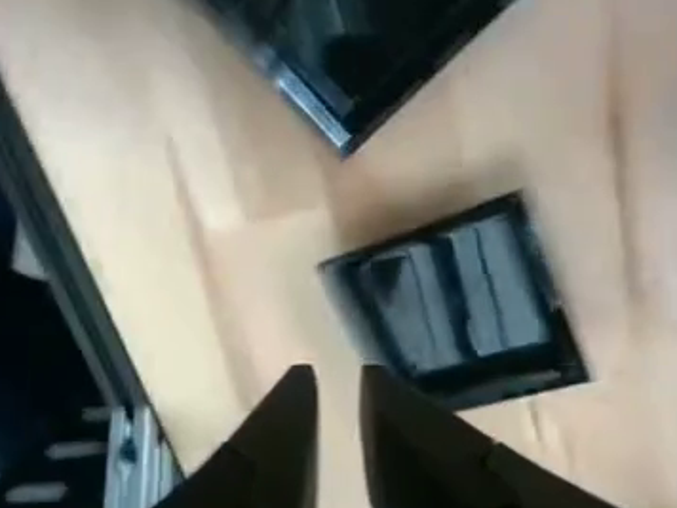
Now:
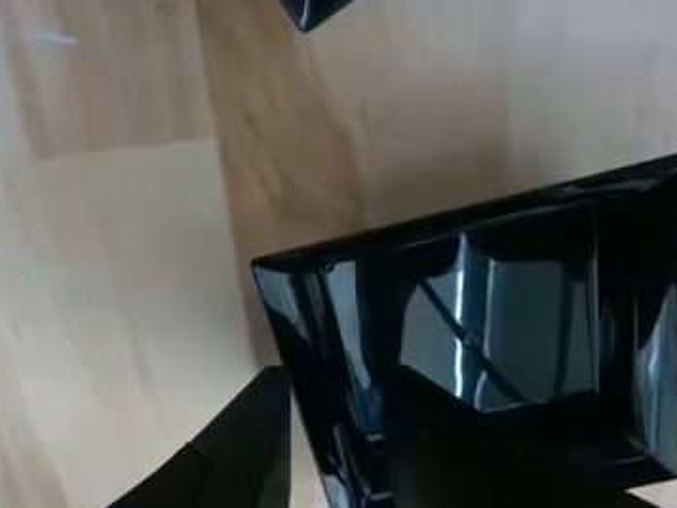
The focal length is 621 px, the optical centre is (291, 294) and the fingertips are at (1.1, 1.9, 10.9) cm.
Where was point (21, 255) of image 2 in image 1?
[244, 271]
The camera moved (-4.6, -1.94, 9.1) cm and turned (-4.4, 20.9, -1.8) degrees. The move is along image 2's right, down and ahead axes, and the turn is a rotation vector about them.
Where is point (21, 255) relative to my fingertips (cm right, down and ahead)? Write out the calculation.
Match in image 1: (244, 271)
Lens distortion: small
Corrected for the turn = (244, 271) rotated by (4.4, -20.9, 1.8) degrees = (-1, 212)
Parallax in y = 212 - 255 = -43 px
Pixels from centre = 212 - 294 = -82 px
Depth = (focal length * move down - pixels from centre * move ahead) / parallax = (621 * (-1.94) - (-82) * 9.1) / (-43) = (-1204.74 - (-746.2)) / (-43) = -458.54 / (-43) = 10.7 cm
Right of the camera = (x - centre x) * depth / focal length = (21 - 291) * 10.7 / 621 = -4.7 cm
Down from the camera = (y - centre y) * depth / focal length = (255 - 294) * 10.7 / 621 = -0.7 cm
Offset = (right, down, depth) - fingertips = (-4.7, -0.7, 10.7) - (1.1, 1.9, 10.9) = (-5.8, -2.6, -0.2) cm
Is that point where the fingertips would close? no
